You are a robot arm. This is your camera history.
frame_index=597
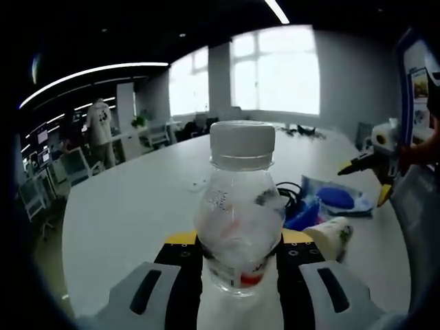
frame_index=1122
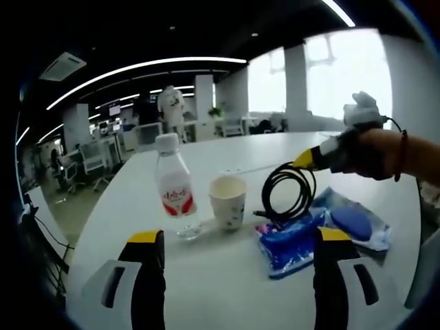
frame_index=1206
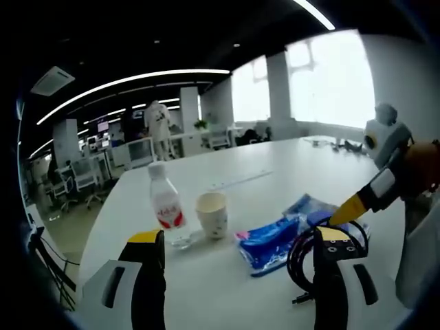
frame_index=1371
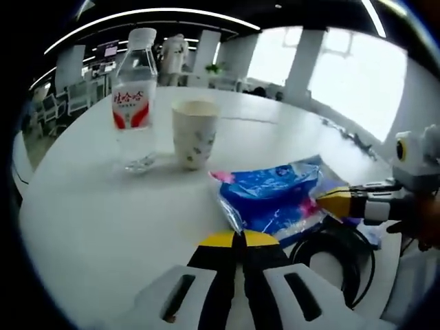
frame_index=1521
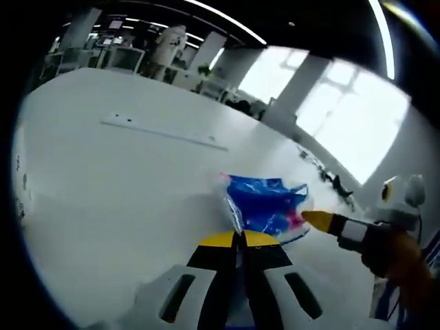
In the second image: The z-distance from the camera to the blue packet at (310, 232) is 0.2 m.
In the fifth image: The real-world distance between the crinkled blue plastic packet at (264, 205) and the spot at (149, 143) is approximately 0.2 m.
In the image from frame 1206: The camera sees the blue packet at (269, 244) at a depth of 0.2 m.
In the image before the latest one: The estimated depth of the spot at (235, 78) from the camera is 2.8 m.
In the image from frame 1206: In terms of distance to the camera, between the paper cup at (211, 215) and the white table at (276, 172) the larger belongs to the white table.
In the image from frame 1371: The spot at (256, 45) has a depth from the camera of 3.1 m.
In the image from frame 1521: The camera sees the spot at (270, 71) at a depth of 2.9 m.
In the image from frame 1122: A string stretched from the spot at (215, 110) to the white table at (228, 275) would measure 3.6 m.
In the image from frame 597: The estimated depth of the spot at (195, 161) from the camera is 0.6 m.
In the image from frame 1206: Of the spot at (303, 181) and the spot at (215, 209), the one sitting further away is the spot at (303, 181).
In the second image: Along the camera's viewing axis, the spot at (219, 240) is 0.2 m out.
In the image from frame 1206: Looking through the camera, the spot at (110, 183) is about 2.6 m away.
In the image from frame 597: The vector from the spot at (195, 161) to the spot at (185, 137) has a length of 2.1 m.
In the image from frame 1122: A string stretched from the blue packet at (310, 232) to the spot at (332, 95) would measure 2.7 m.
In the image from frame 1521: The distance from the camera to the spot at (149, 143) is 0.2 m.
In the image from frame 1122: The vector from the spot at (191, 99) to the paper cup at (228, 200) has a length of 5.9 m.
